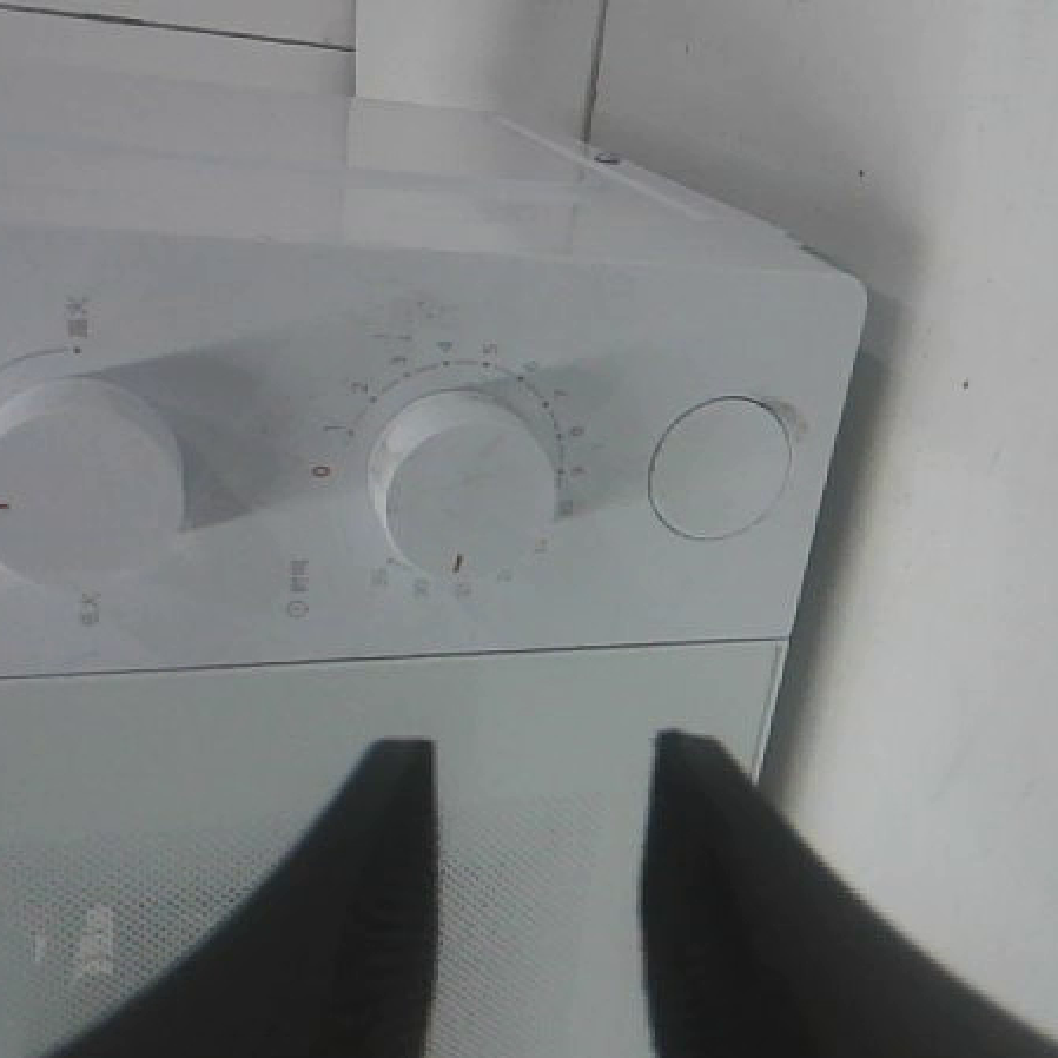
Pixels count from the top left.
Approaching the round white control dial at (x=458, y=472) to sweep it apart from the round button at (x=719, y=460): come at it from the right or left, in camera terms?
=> right
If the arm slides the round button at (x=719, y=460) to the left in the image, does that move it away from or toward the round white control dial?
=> toward
